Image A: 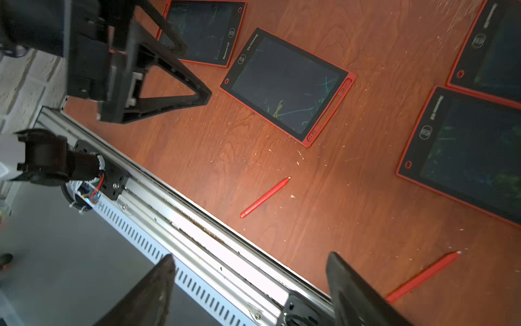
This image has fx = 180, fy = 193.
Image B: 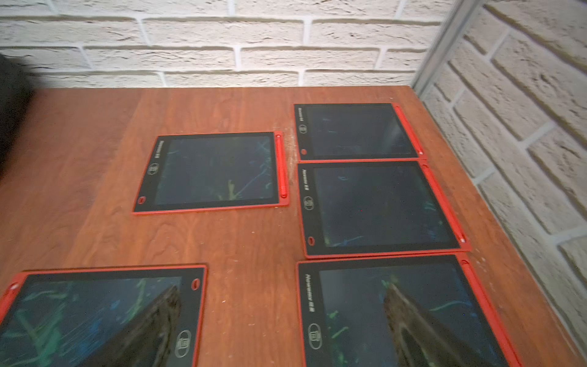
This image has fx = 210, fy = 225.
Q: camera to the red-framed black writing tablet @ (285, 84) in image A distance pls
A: The red-framed black writing tablet @ (285, 84) in image A is at a depth of 34.7 centimeters.
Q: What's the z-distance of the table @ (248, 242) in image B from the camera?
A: The image puts the table @ (248, 242) in image B at a depth of 26.8 centimeters.
